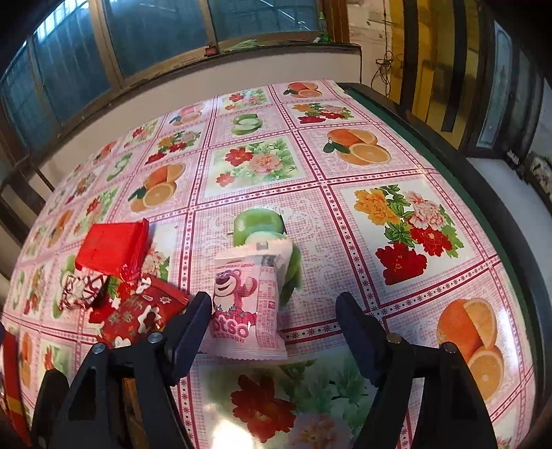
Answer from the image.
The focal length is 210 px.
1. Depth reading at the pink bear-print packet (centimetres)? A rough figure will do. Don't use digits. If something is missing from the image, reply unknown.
Ten centimetres.
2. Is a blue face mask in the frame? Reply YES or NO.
NO.
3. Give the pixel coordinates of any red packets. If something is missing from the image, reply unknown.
column 114, row 245
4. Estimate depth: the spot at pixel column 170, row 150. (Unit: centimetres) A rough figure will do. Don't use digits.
Twenty-seven centimetres.
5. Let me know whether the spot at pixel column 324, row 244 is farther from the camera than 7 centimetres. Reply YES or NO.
YES.
